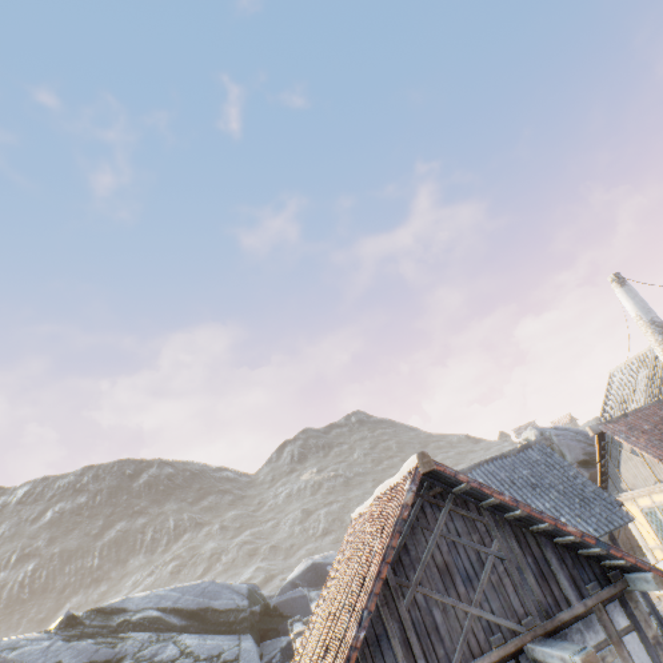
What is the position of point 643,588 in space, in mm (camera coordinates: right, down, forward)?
(5019, 4129, 6596)

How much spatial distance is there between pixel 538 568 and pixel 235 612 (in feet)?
69.4

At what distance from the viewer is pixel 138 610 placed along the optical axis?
73.4 ft

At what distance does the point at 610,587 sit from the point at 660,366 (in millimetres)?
20152

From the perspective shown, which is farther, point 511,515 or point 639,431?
point 639,431

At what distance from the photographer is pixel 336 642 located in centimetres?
665

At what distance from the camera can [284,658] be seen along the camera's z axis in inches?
847

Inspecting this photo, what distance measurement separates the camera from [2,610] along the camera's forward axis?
69.3 meters

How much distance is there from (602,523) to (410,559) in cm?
859

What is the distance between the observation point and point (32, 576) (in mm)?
74831

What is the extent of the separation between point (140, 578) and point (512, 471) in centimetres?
7667

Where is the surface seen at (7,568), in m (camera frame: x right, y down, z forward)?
(-54.99, 40.61, 76.71)

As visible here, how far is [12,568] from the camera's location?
76.7 m

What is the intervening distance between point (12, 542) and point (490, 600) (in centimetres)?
10387

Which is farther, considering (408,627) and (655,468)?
(655,468)

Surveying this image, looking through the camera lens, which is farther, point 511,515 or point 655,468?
point 655,468

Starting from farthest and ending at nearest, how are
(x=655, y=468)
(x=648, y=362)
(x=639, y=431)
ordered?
(x=648, y=362)
(x=639, y=431)
(x=655, y=468)

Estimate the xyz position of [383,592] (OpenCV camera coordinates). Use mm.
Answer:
(827, 4031, 6578)

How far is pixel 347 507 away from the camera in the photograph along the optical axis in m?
77.9

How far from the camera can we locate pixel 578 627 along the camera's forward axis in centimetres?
677

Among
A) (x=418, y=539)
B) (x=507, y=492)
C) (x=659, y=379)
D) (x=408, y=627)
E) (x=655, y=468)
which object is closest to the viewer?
(x=408, y=627)

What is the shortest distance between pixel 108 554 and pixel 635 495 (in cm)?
8872

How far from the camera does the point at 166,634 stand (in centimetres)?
2073
